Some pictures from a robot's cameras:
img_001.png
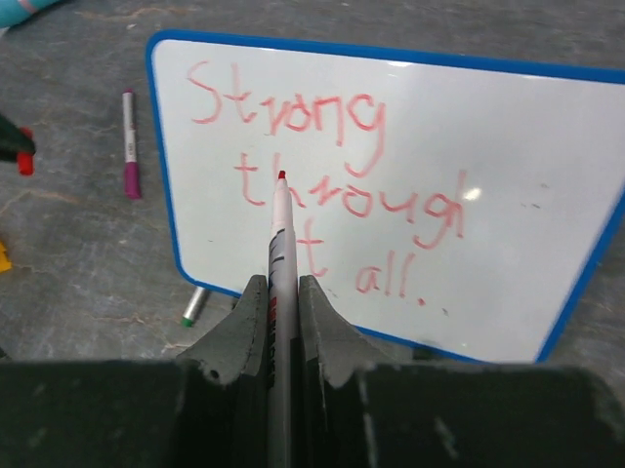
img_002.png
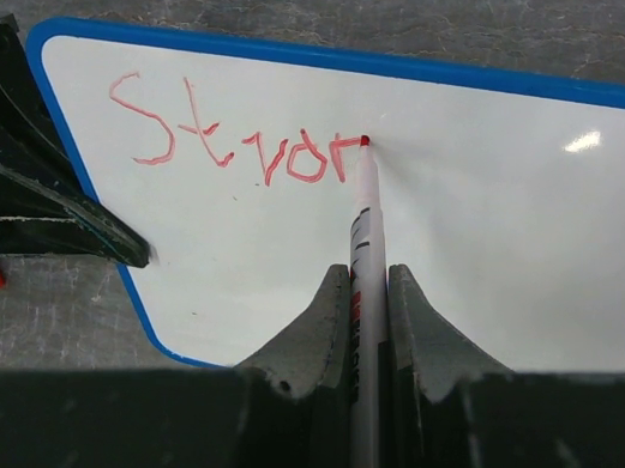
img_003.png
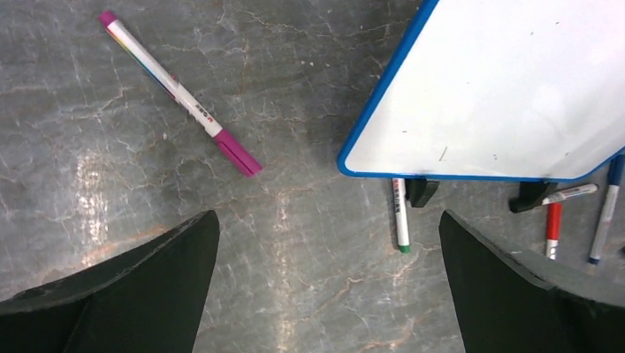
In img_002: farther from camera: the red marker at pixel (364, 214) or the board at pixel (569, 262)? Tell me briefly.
I'd go with the board.
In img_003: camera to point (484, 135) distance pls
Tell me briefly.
Roughly 0.290 meters.
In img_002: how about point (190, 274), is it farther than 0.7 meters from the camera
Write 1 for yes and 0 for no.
0
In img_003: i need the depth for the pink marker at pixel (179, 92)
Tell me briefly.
Approximately 0.258 meters.
